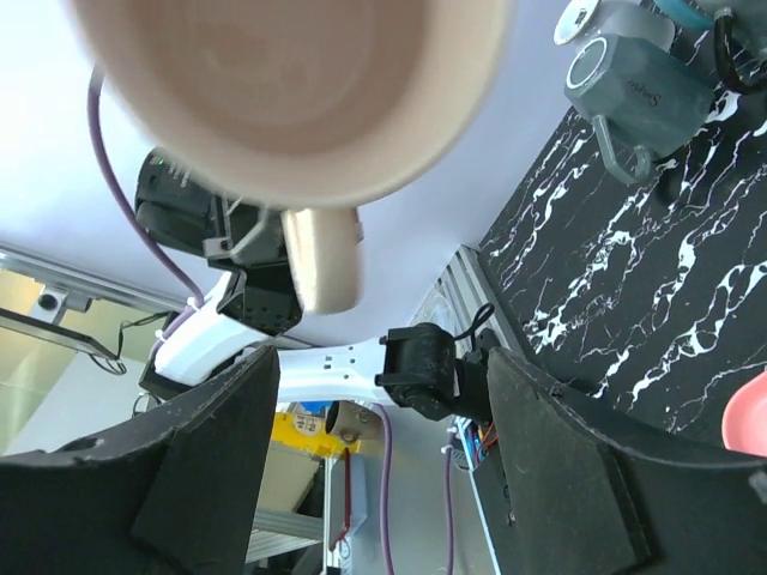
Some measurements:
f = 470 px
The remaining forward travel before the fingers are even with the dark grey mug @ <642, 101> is 30.2 cm.
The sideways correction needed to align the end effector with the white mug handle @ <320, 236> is 1.5 cm left.
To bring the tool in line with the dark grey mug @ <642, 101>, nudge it right.
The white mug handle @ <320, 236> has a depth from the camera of 11.6 cm.
